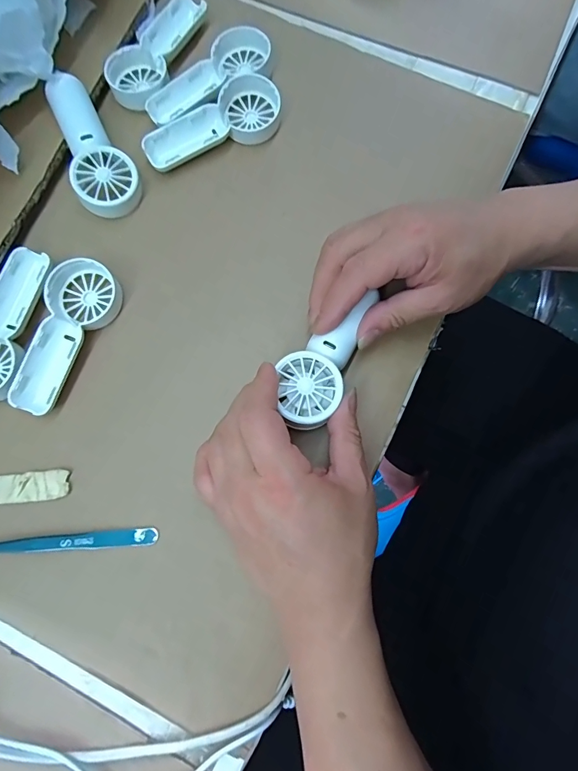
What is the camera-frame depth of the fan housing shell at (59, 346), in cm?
27.9
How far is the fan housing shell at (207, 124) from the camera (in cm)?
31.0
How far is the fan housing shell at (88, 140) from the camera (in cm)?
29.8
